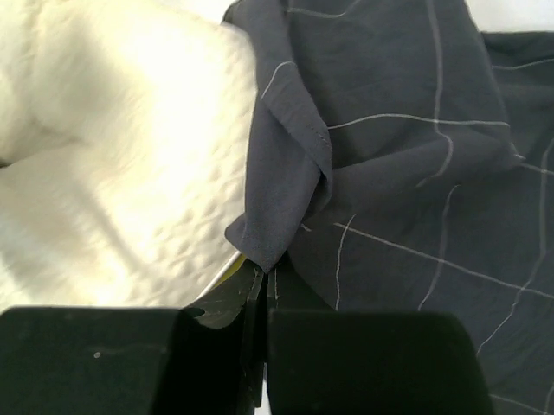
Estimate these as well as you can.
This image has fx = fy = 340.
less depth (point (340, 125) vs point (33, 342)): point (33, 342)
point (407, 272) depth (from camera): 23 centimeters
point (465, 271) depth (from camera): 24 centimeters
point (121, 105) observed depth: 21 centimeters
